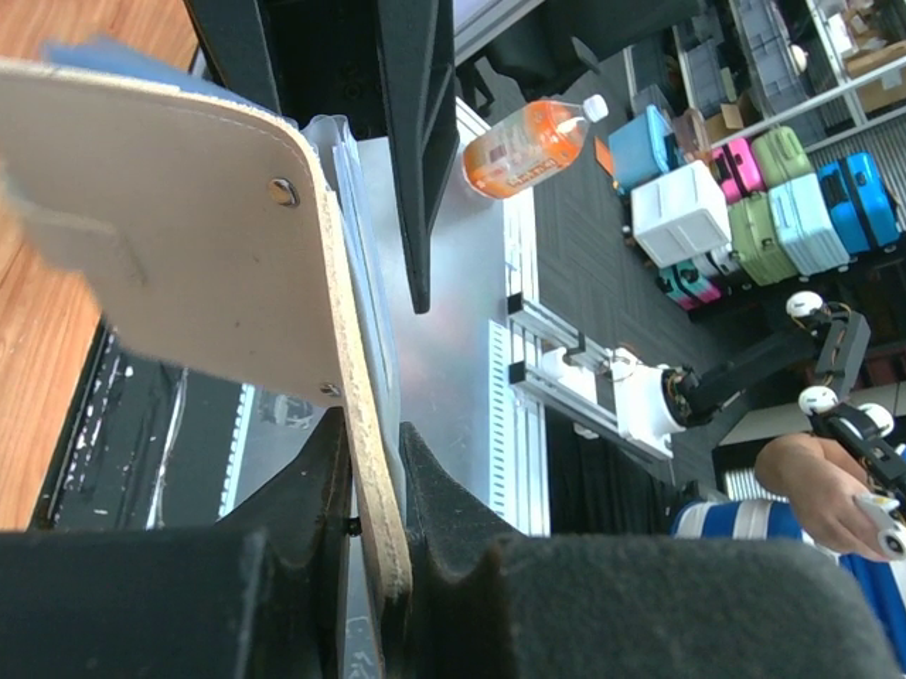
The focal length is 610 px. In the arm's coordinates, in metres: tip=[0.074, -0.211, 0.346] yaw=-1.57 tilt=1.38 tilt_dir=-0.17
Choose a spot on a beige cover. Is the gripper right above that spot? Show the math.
Beige cover: pixel (143, 163)
Where the gripper would land: (15, 542)
Error right in the image ~ -0.068 m, after correcting for the viewing angle (in raw pixels, the point is right of the landing spot)
Error up in the image ~ 0.036 m
Image right, in the arm's axes = (cos(yaw), sin(yaw)) = (cos(-1.57), sin(-1.57)) = (0.001, -1.000)
Image up, in the arm's axes = (-sin(yaw), cos(yaw)) = (1.000, 0.001)
Move = error right * image right + error up * image up = -0.068 * (0.001, -1.000) + 0.036 * (1.000, 0.001) = (0.036, 0.068) m
Goal = tip + move = (0.074, -0.211) + (0.036, 0.068) = (0.110, -0.143) m
Length of the move = sqrt(0.036**2 + 0.068**2) = 0.077 m
Lined up (within 0.02 m)? 0.077 >= 0.02, so no
